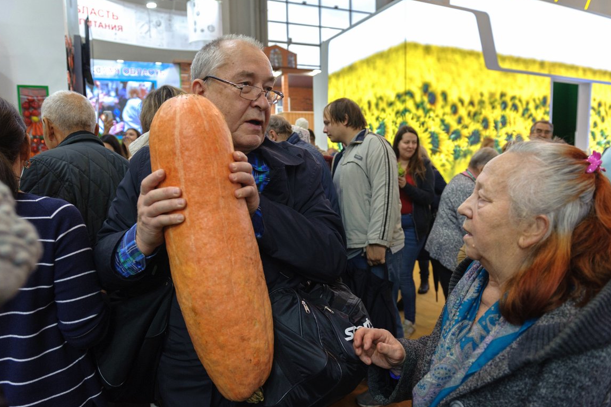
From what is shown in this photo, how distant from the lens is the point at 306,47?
57.6 feet

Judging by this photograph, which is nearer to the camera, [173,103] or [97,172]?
[173,103]

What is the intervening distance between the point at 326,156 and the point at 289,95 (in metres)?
9.44

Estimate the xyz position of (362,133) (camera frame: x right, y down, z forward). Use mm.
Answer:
(420, -515, 3118)

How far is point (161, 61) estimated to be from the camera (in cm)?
1002

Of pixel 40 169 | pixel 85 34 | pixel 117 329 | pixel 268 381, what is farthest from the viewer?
pixel 85 34

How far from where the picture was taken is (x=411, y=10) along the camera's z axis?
7194mm

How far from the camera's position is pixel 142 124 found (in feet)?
7.78

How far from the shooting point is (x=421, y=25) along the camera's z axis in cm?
731

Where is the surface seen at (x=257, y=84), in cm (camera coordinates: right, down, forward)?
(-14, -36, 128)

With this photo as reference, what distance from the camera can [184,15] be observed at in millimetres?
10151

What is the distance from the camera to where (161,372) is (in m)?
1.23

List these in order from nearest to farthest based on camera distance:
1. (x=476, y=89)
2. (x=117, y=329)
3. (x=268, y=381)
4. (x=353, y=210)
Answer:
(x=268, y=381) < (x=117, y=329) < (x=353, y=210) < (x=476, y=89)

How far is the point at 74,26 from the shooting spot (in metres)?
5.08

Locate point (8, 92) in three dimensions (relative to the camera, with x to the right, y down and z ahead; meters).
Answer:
(-2.36, -0.88, 3.36)

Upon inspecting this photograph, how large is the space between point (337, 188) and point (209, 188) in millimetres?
2294

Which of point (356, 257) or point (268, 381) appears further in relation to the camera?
point (356, 257)

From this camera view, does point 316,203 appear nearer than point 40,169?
Yes

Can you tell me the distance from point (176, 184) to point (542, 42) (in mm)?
9725

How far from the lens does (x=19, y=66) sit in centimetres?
340

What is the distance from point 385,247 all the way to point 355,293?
1.40 metres

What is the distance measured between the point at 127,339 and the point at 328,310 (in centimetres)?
59

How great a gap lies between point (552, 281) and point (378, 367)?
55 centimetres
